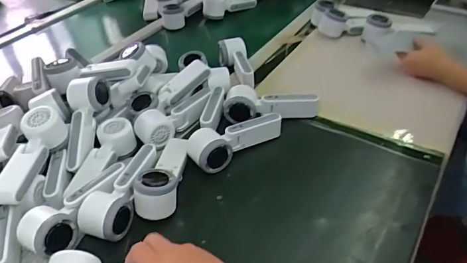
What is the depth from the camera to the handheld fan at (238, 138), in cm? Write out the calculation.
Opposite edges: (186, 152), (280, 132)
Real size across the view: about 15.9 cm
Size in pixels = sqrt((280 - 186)^2 + (152 - 132)^2) = 96 px
Focal length: about 410 px
Depth = focal length * real size / size in pixels = 410 * 15.9 / 96 = 67.9 cm
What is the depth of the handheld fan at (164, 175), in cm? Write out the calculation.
Opposite edges: (171, 138), (153, 220)
Real size across the view: about 12.8 cm
Size in pixels = sqrt((171 - 153)^2 + (220 - 138)^2) = 84 px
Depth = focal length * real size / size in pixels = 410 * 12.8 / 84 = 62.5 cm
